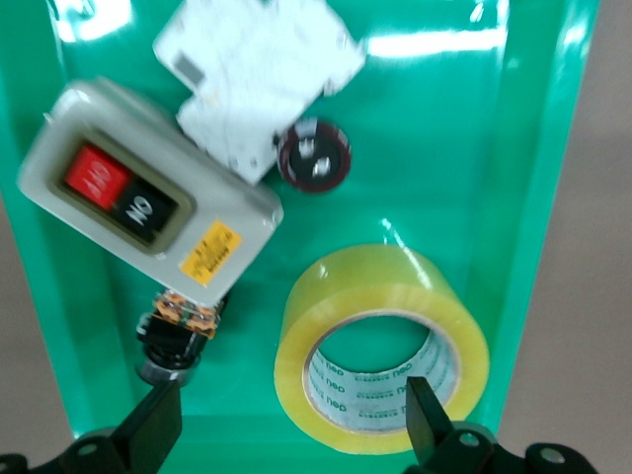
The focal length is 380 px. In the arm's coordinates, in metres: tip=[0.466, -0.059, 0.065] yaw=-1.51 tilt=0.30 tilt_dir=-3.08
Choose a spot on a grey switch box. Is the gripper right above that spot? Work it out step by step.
Grey switch box: pixel (147, 196)
Going straight down, the gripper lands at: (297, 347)
Offset right in the image ≈ -0.058 m
Offset up in the image ≈ 0.080 m
Image right, in the arm's axes = (cos(yaw), sin(yaw)) = (cos(-1.51), sin(-1.51)) = (0.061, -0.998)
Image up, in the arm's axes = (-sin(yaw), cos(yaw)) = (0.998, 0.061)
Move = offset right × image right + offset up × image up = -0.058 × (0.061, -0.998) + 0.080 × (0.998, 0.061) = (0.076, 0.063) m
Goal = tip + move = (0.466, -0.059) + (0.076, 0.063) = (0.542, 0.004) m
Distance to move = √(0.076² + 0.063²) = 0.099 m
Lined up (within 0.02 m)? 0.099 ≥ 0.02, so no
